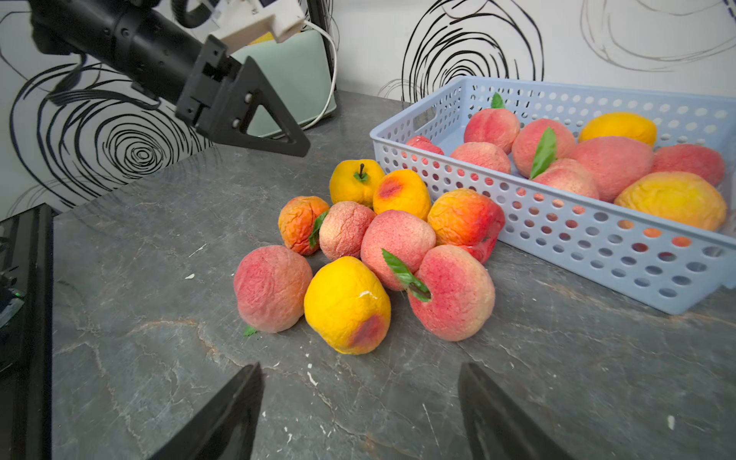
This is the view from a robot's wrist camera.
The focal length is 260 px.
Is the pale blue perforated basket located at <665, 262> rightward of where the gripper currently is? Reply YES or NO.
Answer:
YES
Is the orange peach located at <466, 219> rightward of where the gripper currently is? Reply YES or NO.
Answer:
YES
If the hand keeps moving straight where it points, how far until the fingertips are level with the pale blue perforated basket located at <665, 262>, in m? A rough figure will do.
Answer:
0.10 m
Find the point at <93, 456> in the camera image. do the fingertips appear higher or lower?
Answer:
higher
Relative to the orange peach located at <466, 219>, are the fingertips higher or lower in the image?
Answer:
lower
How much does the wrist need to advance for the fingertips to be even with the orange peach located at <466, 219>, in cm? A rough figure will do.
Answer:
15 cm
